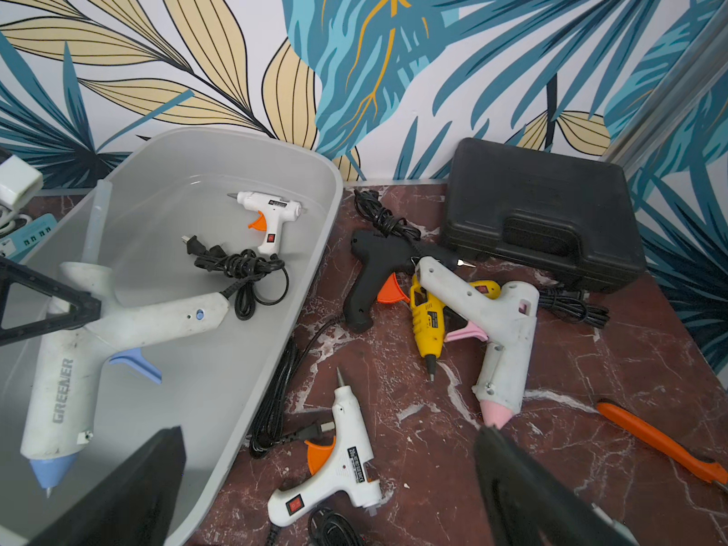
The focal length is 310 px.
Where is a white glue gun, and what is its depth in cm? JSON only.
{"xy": [277, 211], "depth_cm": 47.6}
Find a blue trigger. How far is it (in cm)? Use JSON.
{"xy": [129, 357], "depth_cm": 29.5}
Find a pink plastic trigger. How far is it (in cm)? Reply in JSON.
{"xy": [472, 331], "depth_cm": 36.3}
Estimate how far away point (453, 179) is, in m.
0.46
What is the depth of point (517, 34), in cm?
39.4
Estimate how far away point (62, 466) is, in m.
0.24
